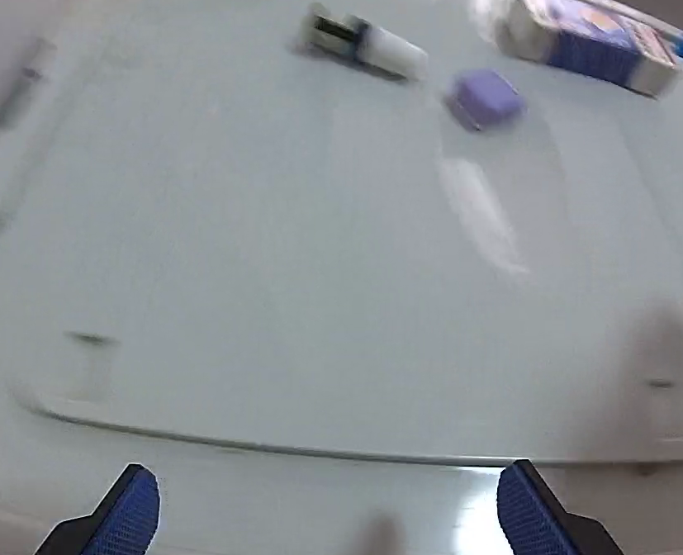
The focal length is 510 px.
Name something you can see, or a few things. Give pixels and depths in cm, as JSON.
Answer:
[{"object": "carton", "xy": [592, 39], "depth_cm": 24.9}]

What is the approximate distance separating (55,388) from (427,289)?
0.130 meters

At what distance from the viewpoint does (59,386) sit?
141 mm

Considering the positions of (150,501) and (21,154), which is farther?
(21,154)

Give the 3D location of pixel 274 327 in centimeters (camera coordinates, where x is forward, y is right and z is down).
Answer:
(16.2, -2.1, 1.6)

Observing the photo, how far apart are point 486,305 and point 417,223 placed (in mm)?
41

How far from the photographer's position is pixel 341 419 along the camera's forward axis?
0.148 metres

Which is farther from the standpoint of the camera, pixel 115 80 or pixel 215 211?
pixel 115 80

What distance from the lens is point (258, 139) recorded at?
0.208m

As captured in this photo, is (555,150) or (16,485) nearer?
(16,485)

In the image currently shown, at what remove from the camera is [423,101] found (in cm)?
23.5

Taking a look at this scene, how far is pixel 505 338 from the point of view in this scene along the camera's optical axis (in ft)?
0.557

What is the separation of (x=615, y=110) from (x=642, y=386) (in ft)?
0.587

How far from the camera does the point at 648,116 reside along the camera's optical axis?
26.8 centimetres

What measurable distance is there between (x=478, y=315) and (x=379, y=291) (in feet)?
0.118

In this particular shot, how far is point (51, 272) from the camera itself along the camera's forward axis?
163mm

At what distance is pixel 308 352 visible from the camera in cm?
15.9

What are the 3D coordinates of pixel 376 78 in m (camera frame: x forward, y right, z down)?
(0.240, 0.017, -0.100)
